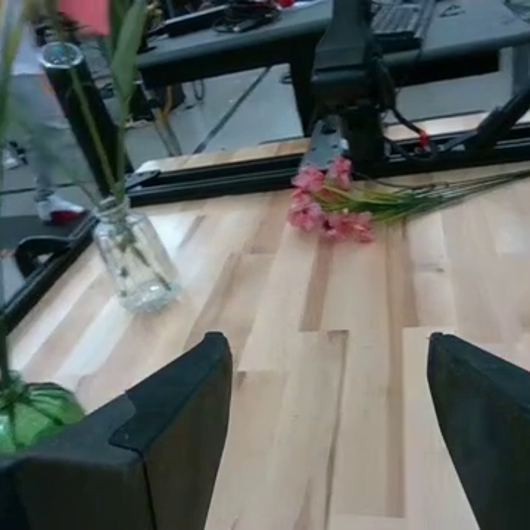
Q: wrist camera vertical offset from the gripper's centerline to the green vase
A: 142 mm down
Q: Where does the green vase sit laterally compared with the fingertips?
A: 185 mm to the left
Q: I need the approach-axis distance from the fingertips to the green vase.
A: about 170 mm
